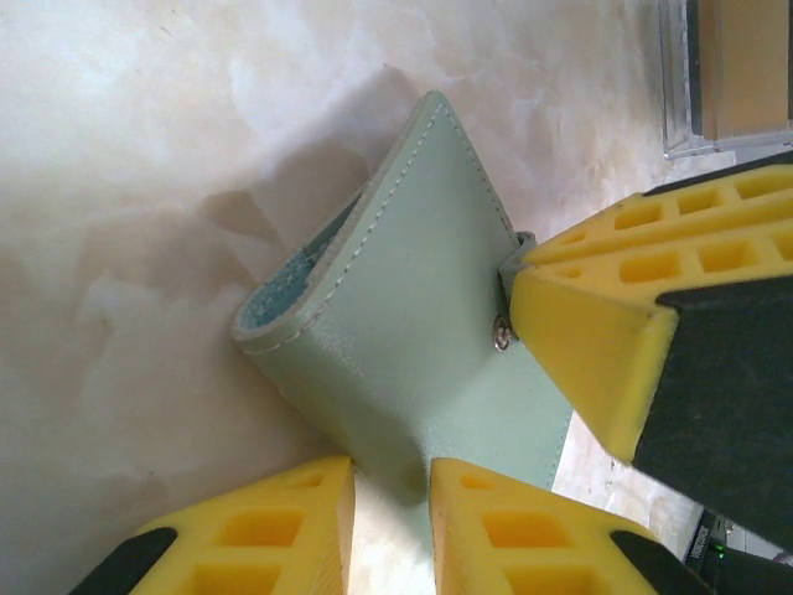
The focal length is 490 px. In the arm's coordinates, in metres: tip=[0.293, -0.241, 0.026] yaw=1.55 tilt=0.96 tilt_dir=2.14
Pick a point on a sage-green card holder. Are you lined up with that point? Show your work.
Sage-green card holder: at (397, 336)
Going straight down, the gripper lands at: (392, 479)
Error right in the picture ~ -0.006 m
Error up in the picture ~ 0.028 m
Picture right, in the arm's axes = (cos(yaw), sin(yaw)) = (cos(1.55), sin(1.55)) = (0.021, 1.000)
Picture up, in the arm's axes = (-sin(yaw), cos(yaw)) = (-1.000, 0.021)
Move = error right * picture right + error up * picture up = -0.006 * (0.021, 1.000) + 0.028 * (-1.000, 0.021) = (-0.028, -0.005) m
Goal = tip + move = (0.293, -0.241) + (-0.028, -0.005) = (0.265, -0.246) m
Length of the move = sqrt((-0.028)**2 + (-0.005)**2) = 0.028 m
Lined up (within 0.02 m)? 0.028 >= 0.02, so no
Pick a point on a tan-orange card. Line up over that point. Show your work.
Tan-orange card: at (744, 63)
Going straight down, the gripper lands at: (392, 479)
Error right in the picture ~ 0.248 m
Error up in the picture ~ 0.166 m
Picture right, in the arm's axes = (cos(yaw), sin(yaw)) = (cos(1.55), sin(1.55)) = (0.021, 1.000)
Picture up, in the arm's axes = (-sin(yaw), cos(yaw)) = (-1.000, 0.021)
Move = error right * picture right + error up * picture up = 0.248 * (0.021, 1.000) + 0.166 * (-1.000, 0.021) = (-0.161, 0.251) m
Goal = tip + move = (0.293, -0.241) + (-0.161, 0.251) = (0.132, 0.010) m
Length of the move = sqrt((-0.161)**2 + 0.251**2) = 0.298 m
Lined up before moving (within 0.02 m)? 0.298 >= 0.02, so no
